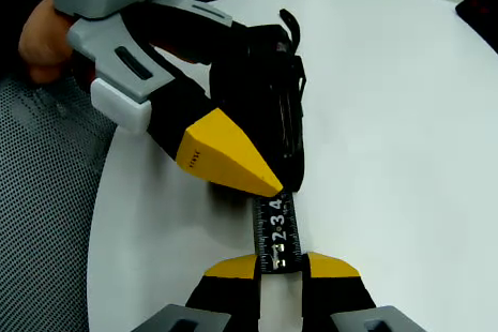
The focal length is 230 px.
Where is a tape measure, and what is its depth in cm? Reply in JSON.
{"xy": [275, 232], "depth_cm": 11.1}
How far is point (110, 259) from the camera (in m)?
0.125
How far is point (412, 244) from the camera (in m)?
0.118
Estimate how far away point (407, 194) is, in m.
0.137
